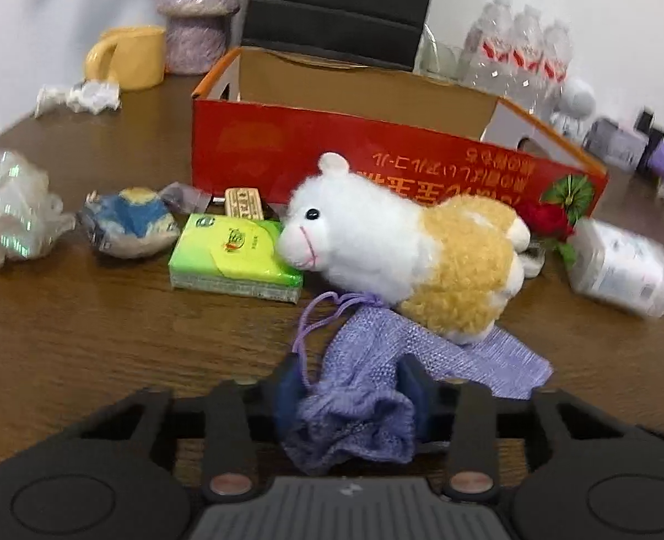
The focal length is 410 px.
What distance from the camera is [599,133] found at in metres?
0.682

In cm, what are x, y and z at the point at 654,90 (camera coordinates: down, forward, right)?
(-40.0, 64.2, 71.5)

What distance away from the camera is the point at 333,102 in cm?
44.8

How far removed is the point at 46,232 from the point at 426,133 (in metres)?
0.229

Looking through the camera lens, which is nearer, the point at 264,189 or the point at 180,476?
the point at 180,476

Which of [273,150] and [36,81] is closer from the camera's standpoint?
[273,150]

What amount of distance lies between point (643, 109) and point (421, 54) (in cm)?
54.8

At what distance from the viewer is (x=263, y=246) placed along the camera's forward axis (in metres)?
0.205

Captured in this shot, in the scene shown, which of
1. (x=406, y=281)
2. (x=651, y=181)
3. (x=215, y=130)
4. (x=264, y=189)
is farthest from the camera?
(x=651, y=181)

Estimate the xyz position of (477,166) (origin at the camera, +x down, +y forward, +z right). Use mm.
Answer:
(-72, 269, 101)

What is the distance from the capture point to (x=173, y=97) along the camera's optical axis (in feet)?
1.454

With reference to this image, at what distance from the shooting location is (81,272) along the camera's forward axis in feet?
0.643

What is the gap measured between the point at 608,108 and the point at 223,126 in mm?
827

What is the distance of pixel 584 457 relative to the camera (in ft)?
0.193

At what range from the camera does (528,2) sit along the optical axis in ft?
1.846

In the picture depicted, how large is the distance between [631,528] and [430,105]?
486mm

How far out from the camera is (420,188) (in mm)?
277

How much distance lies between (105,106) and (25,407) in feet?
1.186

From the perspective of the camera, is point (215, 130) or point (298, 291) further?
point (215, 130)

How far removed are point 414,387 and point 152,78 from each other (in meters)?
0.526

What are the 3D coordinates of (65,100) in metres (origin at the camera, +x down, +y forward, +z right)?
(-0.193, 0.376, -0.313)

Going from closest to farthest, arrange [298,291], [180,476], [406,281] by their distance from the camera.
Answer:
[180,476]
[406,281]
[298,291]

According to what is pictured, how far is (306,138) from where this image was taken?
246 millimetres
